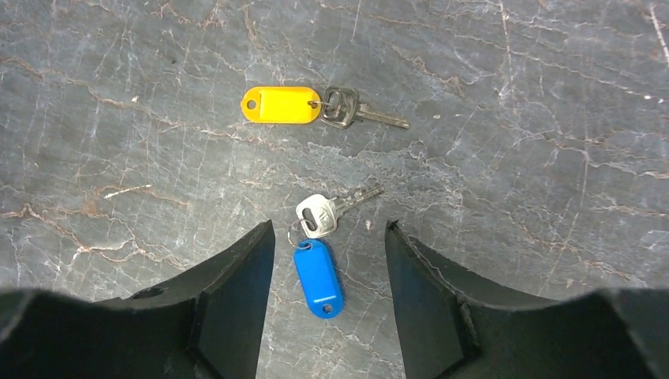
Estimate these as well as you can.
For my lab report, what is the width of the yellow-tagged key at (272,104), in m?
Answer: 0.021 meters
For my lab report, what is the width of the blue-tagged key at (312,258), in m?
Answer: 0.021 meters
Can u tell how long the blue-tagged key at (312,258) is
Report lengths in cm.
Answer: 4.7 centimeters
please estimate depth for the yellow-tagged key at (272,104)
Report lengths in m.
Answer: 0.205 meters
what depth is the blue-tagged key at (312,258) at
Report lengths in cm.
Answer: 20.0 centimeters
